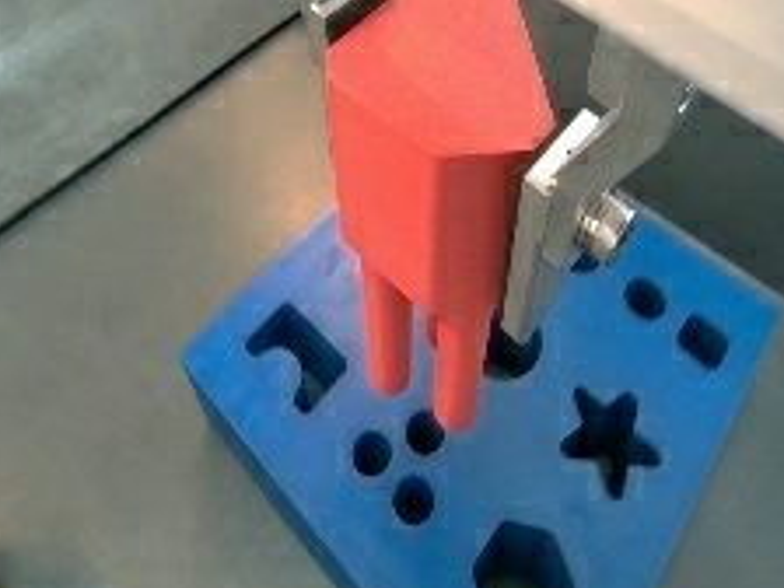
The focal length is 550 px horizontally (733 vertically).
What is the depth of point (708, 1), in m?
0.066
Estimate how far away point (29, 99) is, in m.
0.402
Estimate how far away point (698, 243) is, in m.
0.375
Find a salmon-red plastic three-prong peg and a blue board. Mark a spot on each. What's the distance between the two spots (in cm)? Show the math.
Salmon-red plastic three-prong peg: pixel (435, 99), depth ≈ 11.3 cm
Blue board: pixel (512, 565), depth ≈ 26.7 cm
Offset across the image ≈ 13.0 cm
Depth offset = 26.7 − 11.3 = 15.4 cm
Distance = √(offset across the image² + depth offset²) = √(13.0² + 15.4²) = 20.2 cm
